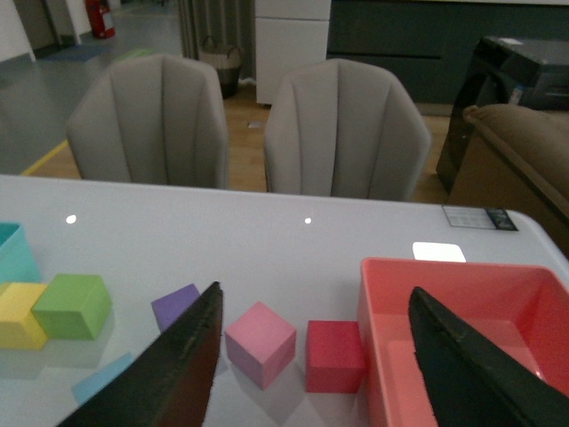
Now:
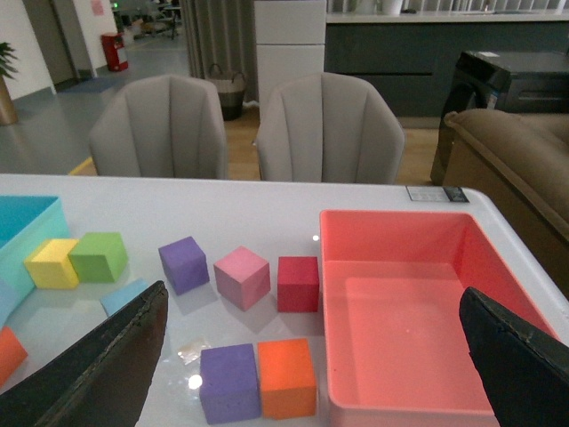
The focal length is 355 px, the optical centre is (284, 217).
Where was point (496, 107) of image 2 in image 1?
[520, 102]
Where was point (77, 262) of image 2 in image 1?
[44, 319]
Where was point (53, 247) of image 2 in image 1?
[13, 296]
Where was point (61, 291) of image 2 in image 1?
[24, 353]
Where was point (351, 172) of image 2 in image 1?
[367, 175]
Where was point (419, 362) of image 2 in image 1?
out of view
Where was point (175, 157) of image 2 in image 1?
[168, 152]
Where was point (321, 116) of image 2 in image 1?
[338, 111]
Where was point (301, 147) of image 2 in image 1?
[314, 146]
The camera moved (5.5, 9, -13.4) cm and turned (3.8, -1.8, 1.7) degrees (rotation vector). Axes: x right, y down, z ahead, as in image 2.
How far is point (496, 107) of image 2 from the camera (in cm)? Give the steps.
In image 1: (520, 102)
Lens distortion: small
Without the rotation = (520, 102) rotated by (-3.8, 1.8, -1.7) degrees = (528, 118)
Shift in x = 528 - 496 = 32 px
Pixels from centre = 528 - 284 = 244 px
Depth = (focal length × move right - pixels from centre × move ahead) / shift = (355 × 5.5 - 244 × (-13.4)) / 32 = (1952.5 - (-3269.6)) / 32 = 5222.1 / 32 = 163.2 cm
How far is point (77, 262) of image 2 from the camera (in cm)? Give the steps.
In image 1: (44, 319)
Lens distortion: small
Without the rotation = (44, 319) rotated by (-3.8, 1.8, -1.7) degrees = (58, 350)
Shift in y = 350 - 262 = 88 px
Pixels from centre = 350 - 217 = 133 px
Depth = (focal length × move down - pixels from centre × move ahead) / shift = (355 × 9 - 133 × (-13.4)) / 88 = (3195 - (-1782.2)) / 88 = 4977.2 / 88 = 56.6 cm
